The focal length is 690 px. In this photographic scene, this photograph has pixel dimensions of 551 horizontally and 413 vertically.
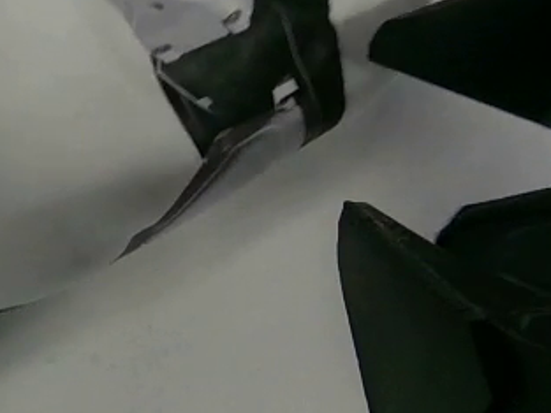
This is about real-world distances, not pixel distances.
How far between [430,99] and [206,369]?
0.171 m

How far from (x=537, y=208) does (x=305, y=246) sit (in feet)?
0.602

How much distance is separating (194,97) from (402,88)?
15.6 cm

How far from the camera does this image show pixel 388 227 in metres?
0.128

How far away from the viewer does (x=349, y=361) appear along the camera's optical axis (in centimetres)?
37.2

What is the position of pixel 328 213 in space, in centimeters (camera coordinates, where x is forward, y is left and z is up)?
(32.4, -2.3, -0.3)

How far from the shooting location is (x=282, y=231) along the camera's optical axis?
30.4 centimetres

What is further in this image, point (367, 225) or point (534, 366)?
point (367, 225)

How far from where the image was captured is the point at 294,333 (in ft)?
1.089

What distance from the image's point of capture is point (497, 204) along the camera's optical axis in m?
0.143

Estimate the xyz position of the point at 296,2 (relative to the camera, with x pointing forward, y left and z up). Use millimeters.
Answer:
(216, -7, 64)

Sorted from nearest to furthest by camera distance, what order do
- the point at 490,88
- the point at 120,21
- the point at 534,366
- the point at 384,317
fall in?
the point at 534,366, the point at 384,317, the point at 120,21, the point at 490,88

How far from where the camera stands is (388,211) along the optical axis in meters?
0.357

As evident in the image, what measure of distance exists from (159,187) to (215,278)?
0.076 m

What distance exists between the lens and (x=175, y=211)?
0.746 feet

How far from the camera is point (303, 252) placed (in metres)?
0.320

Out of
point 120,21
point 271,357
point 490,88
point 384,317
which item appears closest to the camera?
point 384,317

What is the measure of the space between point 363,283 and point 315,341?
216mm

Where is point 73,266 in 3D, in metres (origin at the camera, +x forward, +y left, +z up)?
(0.207, 0.062, -0.018)

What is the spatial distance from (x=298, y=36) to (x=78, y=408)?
155mm

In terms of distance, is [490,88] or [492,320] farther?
[490,88]

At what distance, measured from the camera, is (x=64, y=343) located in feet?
0.786

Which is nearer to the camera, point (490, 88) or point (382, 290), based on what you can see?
point (382, 290)
